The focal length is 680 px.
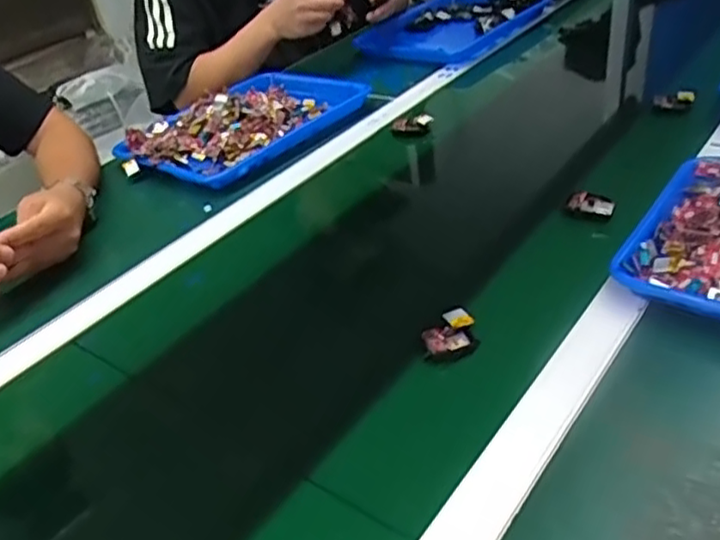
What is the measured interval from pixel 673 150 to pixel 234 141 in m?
0.620

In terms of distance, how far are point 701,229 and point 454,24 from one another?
82.3cm

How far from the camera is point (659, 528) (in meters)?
0.408

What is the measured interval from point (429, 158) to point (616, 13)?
108.2 cm

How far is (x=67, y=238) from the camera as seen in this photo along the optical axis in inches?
28.63

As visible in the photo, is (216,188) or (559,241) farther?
(216,188)

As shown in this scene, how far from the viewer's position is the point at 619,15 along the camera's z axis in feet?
5.193

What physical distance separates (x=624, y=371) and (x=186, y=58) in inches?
35.88

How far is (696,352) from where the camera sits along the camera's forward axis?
0.524 meters

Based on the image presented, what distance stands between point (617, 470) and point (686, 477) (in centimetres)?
4.3

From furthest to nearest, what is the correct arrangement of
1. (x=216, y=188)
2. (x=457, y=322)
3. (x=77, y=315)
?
(x=216, y=188)
(x=77, y=315)
(x=457, y=322)

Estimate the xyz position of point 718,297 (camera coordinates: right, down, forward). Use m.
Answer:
(0.279, 0.022, 0.527)

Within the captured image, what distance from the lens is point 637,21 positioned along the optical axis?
1783 mm

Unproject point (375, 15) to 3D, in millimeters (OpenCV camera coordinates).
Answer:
(26, -418, 1110)

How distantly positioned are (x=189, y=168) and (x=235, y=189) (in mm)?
70

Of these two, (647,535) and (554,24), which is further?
(554,24)

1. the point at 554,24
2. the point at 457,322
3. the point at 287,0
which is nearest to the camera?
the point at 457,322

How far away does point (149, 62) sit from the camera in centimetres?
116.5

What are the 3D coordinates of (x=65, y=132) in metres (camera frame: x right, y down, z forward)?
(-0.401, -0.187, 0.923)

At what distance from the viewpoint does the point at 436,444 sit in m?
0.506

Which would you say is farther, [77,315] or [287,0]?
[287,0]

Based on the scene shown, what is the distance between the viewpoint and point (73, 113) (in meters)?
2.164

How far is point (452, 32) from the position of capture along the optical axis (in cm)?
129.1
